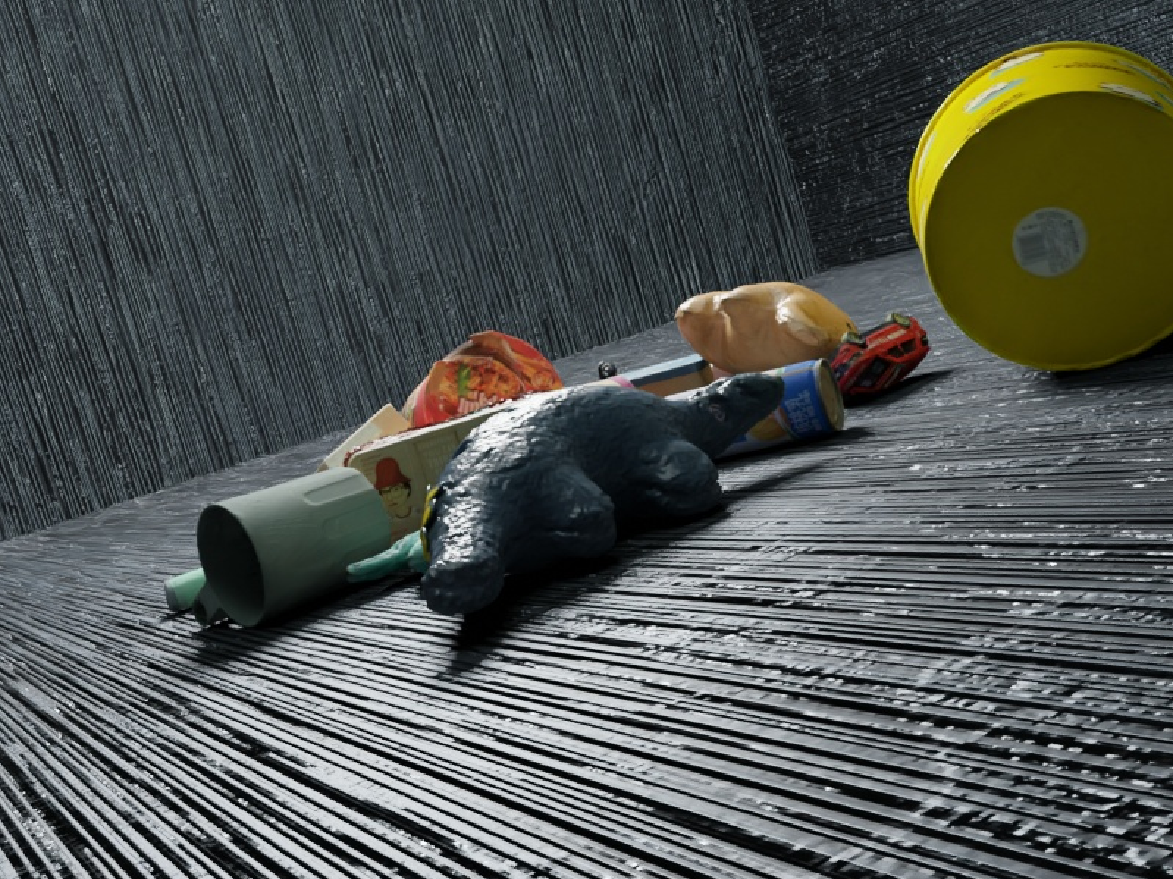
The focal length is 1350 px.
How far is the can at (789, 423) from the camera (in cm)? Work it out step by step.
Endpoints: (715, 454), (843, 427)
True span ≈ 9.5 cm
Span in pixels = √((843 - 715)² + (454 - 427)²) = 131 px
Distance from the camera = focal length × true span / span in pixels = 1350 × 9.5 / 131 = 97.9 cm
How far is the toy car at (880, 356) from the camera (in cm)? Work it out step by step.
Endpoints: (833, 376), (927, 336)
True span ≈ 8.2 cm
Span in pixels = √((927 - 833)² + (376 - 336)²) = 102 px
Distance from the camera = focal length × true span / span in pixels = 1350 × 8.2 / 102 = 108.5 cm
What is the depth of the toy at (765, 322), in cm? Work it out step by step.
Endpoints: (686, 341), (841, 309)
True span ≈ 13.6 cm
Span in pixels = √((841 - 686)² + (341 - 309)²) = 158 px
Distance from the camera = focal length × true span / span in pixels = 1350 × 13.6 / 158 = 116.2 cm
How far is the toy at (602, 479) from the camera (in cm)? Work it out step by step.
Endpoints: (422, 537), (782, 383)
True span ≈ 23.2 cm
Span in pixels = √((782 - 422)² + (537 - 383)²) = 392 px
Distance from the camera = focal length × true span / span in pixels = 1350 × 23.2 / 392 = 79.9 cm
